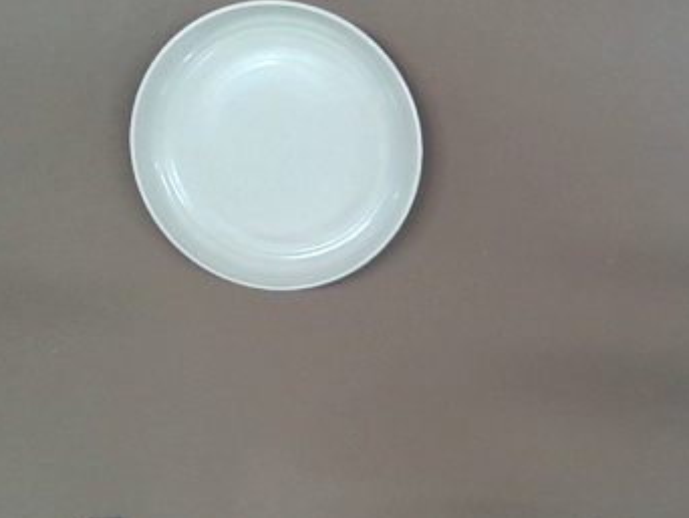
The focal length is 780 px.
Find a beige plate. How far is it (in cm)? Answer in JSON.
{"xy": [277, 144], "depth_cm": 54.9}
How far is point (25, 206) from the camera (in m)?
0.566
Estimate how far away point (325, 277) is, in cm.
56.5
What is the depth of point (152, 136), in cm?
53.8
